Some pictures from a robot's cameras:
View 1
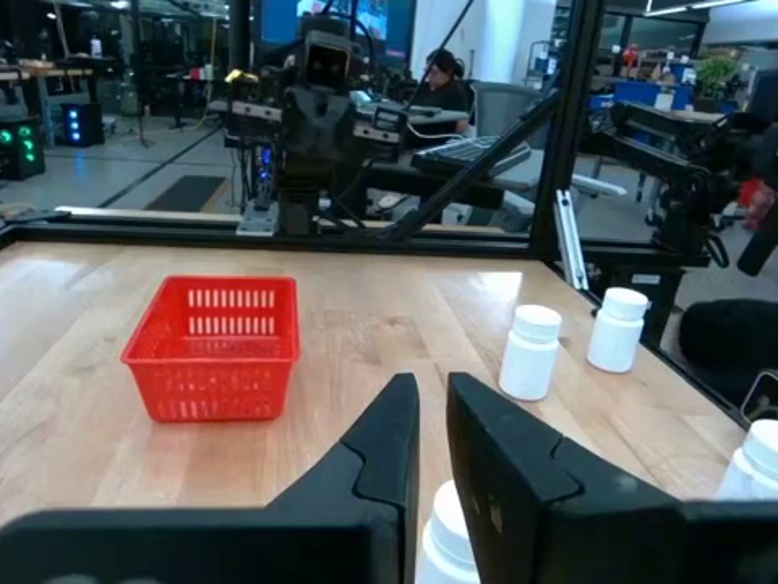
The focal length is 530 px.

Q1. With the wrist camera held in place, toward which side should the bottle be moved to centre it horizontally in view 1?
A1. left

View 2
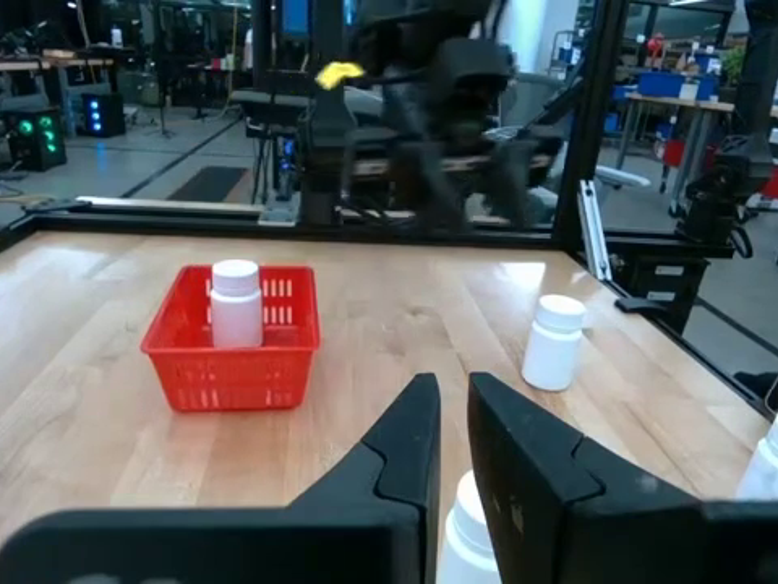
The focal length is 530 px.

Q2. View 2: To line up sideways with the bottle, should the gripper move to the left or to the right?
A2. right

